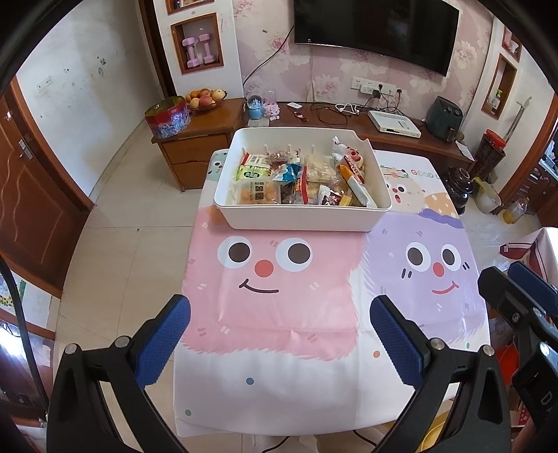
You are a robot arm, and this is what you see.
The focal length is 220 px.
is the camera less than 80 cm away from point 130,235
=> no
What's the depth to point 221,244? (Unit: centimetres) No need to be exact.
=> 41
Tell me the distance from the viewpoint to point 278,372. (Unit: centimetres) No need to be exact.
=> 29
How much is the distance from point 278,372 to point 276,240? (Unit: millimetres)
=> 239
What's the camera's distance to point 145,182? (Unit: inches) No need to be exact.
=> 59
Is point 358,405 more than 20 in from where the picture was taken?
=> no
